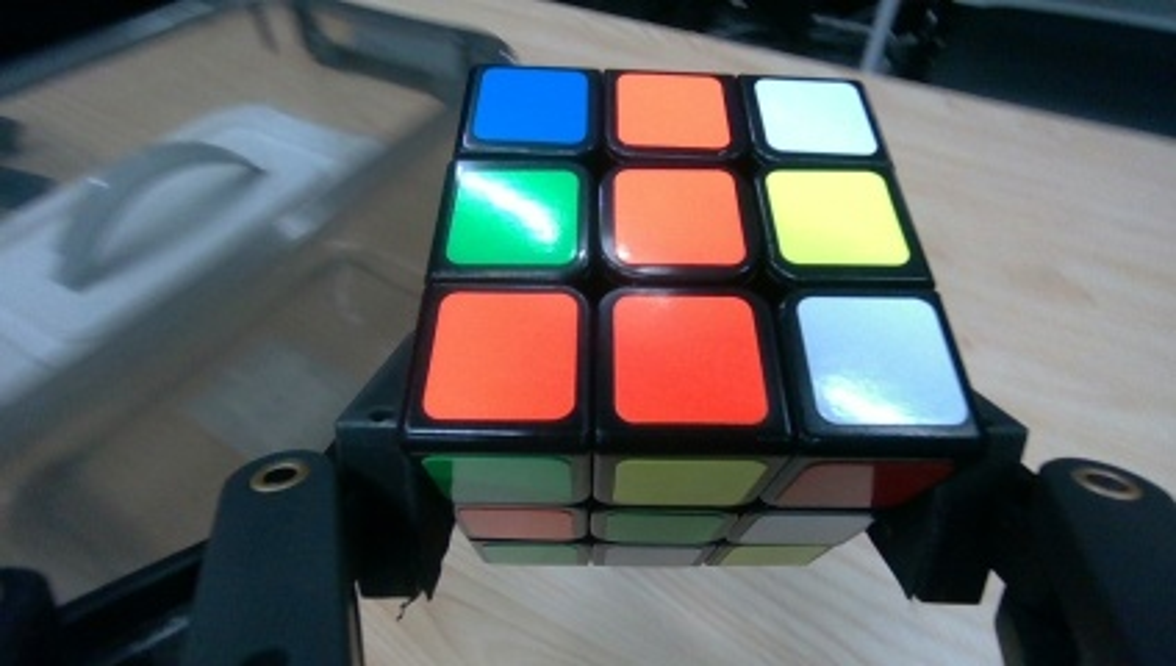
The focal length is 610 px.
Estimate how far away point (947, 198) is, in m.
0.355
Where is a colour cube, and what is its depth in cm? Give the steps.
Position in the image: (692, 395)
Edges: (420, 316), (944, 316)
Apparent span = 944 - 420 = 524 px
Real span ≈ 6.1 cm
Depth = focal length · real span / apparent span = 610 · 6.1 / 524 = 7.1 cm
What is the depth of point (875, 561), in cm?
21.5
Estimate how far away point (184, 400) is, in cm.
27.2
